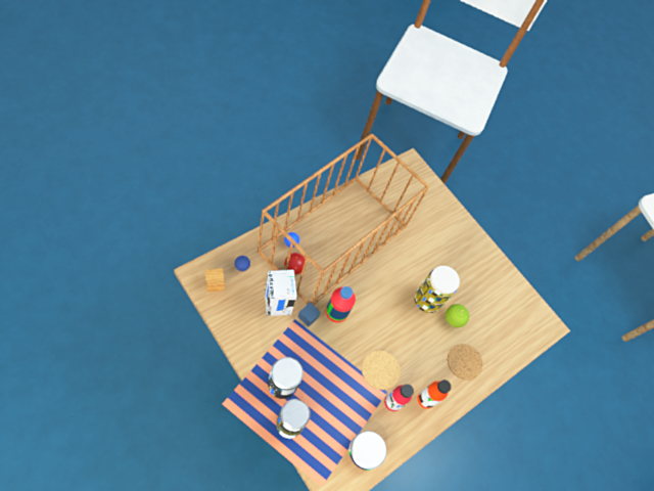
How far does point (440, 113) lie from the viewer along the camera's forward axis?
2105 mm

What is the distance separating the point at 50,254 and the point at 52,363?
1.370 feet

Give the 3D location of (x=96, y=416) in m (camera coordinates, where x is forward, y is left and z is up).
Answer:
(1.849, 0.756, -0.561)

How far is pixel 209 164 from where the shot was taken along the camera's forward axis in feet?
7.807

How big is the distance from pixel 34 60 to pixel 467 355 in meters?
2.220

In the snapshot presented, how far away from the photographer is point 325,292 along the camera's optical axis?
1494 millimetres

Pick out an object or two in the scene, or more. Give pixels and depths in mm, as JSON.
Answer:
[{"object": "can", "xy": [367, 450], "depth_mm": 1316}, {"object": "box", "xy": [280, 293], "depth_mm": 1365}, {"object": "coaster", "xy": [465, 361], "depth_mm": 1494}, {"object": "bottle", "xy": [433, 394], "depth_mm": 1334}]

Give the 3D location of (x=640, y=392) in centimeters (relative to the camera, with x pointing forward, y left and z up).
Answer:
(221.7, -123.1, -57.7)

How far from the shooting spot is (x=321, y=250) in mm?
1583

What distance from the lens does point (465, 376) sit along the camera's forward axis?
147.4 cm

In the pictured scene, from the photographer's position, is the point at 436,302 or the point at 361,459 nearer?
the point at 361,459

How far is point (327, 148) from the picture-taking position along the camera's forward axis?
2520 millimetres

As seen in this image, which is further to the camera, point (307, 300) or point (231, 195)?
point (231, 195)

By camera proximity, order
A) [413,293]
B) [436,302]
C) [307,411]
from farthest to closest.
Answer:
[413,293] > [436,302] > [307,411]

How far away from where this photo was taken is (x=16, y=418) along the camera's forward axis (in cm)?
180.8

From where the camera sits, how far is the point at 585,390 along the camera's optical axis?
2.182 meters

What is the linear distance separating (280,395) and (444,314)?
51.0 centimetres

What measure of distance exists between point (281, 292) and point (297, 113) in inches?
55.85
